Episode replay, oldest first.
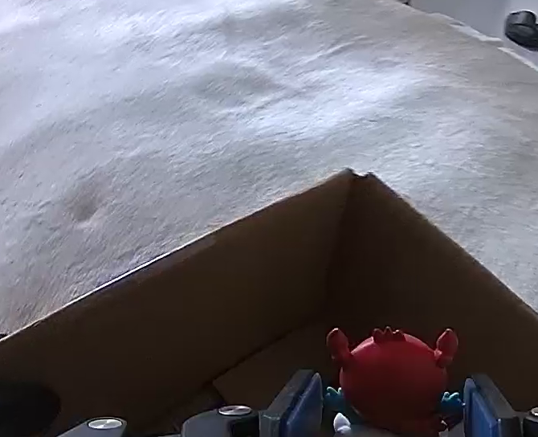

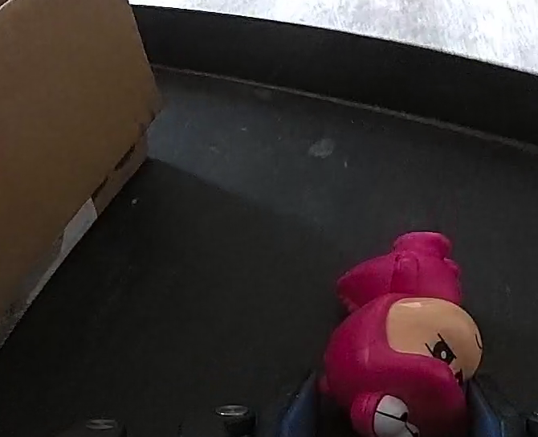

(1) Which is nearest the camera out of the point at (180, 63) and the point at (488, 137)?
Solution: The point at (488, 137)
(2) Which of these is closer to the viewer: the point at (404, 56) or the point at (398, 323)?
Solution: The point at (398, 323)
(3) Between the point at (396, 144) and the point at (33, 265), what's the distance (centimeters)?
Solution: 13.8 centimeters
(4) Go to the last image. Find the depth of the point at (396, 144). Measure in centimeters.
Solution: 22.4 centimeters
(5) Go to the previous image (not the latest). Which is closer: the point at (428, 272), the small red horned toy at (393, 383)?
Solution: The small red horned toy at (393, 383)
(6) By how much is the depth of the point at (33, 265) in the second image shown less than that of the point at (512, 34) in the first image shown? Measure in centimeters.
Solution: 159.8 centimeters
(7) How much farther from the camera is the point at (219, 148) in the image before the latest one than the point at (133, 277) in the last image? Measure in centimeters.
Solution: 20.8 centimeters
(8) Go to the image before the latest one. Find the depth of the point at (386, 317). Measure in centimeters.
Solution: 24.2 centimeters
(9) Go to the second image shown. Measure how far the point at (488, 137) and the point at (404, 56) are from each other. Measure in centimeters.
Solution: 4.6 centimeters
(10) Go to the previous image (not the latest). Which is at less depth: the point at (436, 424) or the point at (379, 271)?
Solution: The point at (436, 424)
